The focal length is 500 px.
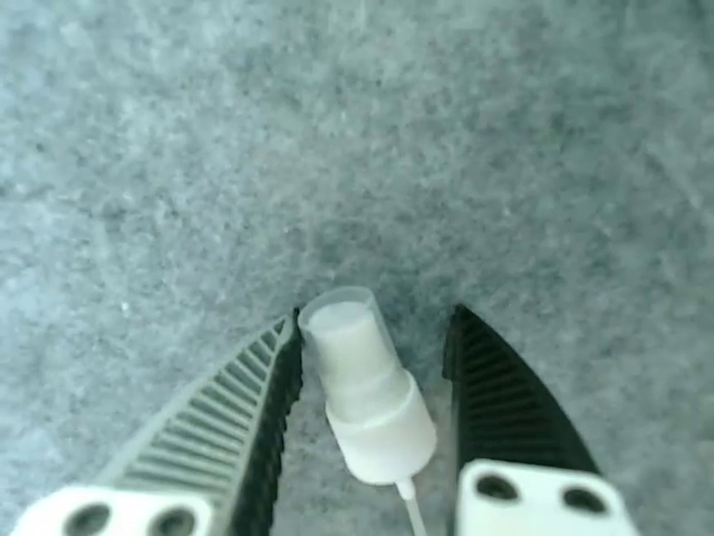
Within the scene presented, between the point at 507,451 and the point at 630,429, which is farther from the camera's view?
the point at 630,429

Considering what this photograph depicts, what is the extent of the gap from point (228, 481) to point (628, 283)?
0.126 m

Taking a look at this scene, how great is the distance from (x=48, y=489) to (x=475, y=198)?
0.156 meters

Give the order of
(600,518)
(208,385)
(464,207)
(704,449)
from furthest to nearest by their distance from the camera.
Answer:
(704,449) → (464,207) → (208,385) → (600,518)

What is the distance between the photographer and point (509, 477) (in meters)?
0.077

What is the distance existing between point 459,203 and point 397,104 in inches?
1.23

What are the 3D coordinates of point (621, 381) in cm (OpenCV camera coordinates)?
(8.5, 3.5, 16.2)

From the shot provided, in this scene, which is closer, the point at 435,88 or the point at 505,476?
the point at 505,476

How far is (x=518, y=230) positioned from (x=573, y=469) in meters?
0.075

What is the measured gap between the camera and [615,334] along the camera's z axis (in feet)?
0.511

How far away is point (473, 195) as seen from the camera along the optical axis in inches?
5.39

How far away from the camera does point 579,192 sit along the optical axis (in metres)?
0.139

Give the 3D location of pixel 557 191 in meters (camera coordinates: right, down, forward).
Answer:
(0.055, -0.022, 0.138)

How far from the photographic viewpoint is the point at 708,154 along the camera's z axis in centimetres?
13.7

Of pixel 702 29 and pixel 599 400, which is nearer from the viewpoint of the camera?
pixel 702 29

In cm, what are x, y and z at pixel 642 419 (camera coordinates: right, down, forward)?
(9.5, 4.9, 16.8)

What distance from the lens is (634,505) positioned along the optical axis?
0.181m

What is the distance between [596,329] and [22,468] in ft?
0.591

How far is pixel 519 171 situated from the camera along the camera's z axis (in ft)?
0.444

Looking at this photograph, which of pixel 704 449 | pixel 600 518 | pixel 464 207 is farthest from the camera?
pixel 704 449

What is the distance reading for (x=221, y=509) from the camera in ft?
0.249

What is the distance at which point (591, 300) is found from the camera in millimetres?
151
